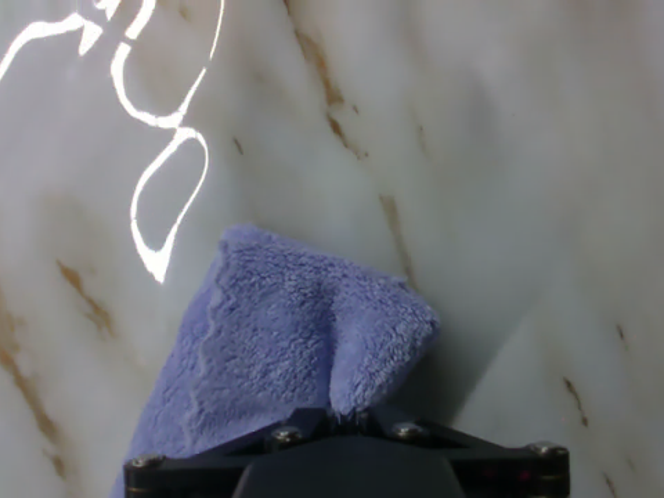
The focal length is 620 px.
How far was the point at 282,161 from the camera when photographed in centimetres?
24.8

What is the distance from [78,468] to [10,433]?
0.029 m

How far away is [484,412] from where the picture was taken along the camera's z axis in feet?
0.797

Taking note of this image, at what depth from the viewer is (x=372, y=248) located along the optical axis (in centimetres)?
24.7

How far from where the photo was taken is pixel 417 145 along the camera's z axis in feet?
0.814

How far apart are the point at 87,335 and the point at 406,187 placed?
137 millimetres

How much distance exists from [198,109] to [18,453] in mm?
149

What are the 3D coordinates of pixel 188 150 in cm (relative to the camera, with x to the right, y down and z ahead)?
(-5.6, -3.9, 24.9)

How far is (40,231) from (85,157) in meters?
0.034

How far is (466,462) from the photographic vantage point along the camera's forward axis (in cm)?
11.6

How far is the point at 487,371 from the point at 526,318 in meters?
0.026

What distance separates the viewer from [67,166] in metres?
0.250

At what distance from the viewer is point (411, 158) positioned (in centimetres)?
24.8

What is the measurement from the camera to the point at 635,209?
0.246 metres

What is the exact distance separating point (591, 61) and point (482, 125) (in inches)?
2.02

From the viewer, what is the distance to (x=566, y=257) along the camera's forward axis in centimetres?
24.5

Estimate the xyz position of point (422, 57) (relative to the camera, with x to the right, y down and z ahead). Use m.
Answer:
(0.036, -0.077, 0.249)

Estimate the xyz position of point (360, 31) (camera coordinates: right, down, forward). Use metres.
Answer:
(0.011, -0.087, 0.250)
